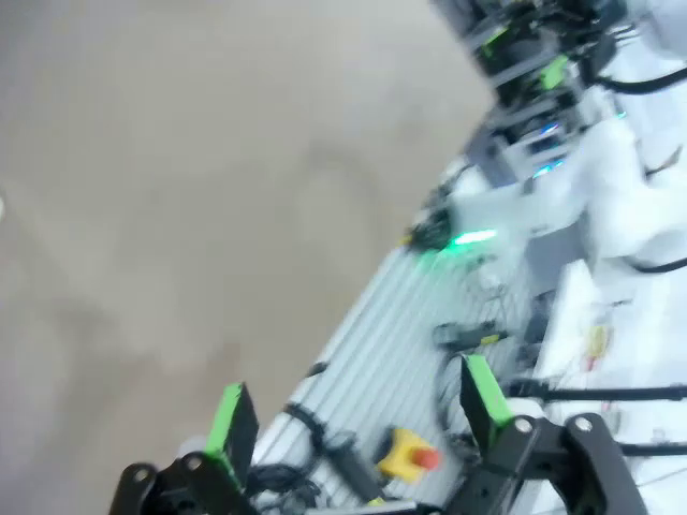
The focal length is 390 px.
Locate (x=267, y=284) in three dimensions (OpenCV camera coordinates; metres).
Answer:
(-0.080, 0.021, 0.443)

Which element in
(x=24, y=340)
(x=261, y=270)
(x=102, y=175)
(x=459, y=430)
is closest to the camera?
(x=24, y=340)

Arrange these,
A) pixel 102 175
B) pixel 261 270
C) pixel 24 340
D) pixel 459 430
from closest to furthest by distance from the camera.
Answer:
pixel 24 340
pixel 102 175
pixel 261 270
pixel 459 430

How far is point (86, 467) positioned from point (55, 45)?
0.429 metres

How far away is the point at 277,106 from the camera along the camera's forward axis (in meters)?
0.482

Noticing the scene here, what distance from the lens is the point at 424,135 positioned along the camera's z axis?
59.8 cm

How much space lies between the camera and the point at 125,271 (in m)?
0.334

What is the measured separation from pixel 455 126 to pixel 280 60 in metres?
0.322

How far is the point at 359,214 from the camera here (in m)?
0.549

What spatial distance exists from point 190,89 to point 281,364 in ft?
1.109

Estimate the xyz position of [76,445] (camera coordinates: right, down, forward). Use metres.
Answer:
(-0.236, 0.163, 0.270)

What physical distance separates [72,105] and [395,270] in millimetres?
565

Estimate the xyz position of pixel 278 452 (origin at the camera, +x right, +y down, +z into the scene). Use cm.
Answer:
(-8.6, 27.4, 52.4)

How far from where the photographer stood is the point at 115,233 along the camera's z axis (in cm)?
33.2

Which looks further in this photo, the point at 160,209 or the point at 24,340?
the point at 160,209

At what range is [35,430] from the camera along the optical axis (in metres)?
0.246

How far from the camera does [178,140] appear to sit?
0.387 meters

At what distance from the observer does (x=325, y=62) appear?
0.521 meters

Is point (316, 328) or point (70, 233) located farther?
point (316, 328)

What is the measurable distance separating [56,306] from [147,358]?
0.334 ft

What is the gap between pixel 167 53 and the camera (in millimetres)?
384

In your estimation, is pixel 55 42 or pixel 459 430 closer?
pixel 55 42

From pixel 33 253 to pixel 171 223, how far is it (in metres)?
0.146
